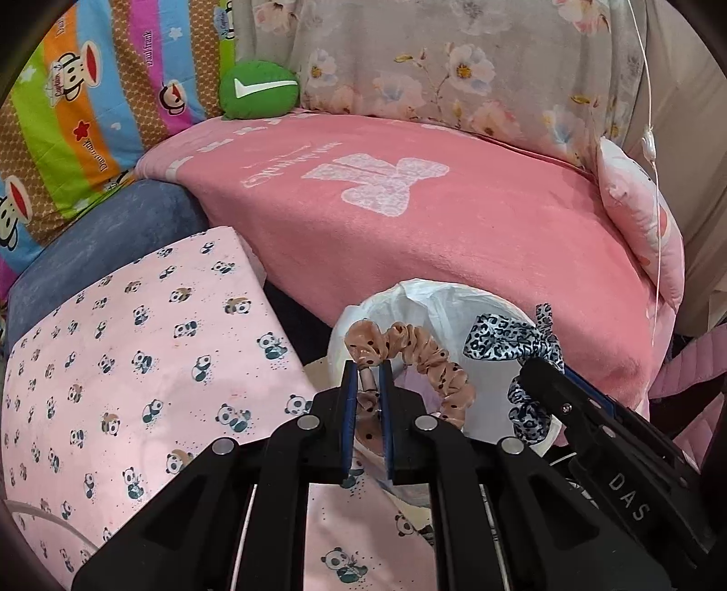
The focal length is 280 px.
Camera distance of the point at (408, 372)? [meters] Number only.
0.124
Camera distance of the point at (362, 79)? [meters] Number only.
0.789
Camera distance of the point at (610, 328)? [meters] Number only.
0.274
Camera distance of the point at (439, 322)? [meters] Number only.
0.356
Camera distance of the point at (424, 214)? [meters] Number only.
0.399
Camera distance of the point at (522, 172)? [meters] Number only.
0.568
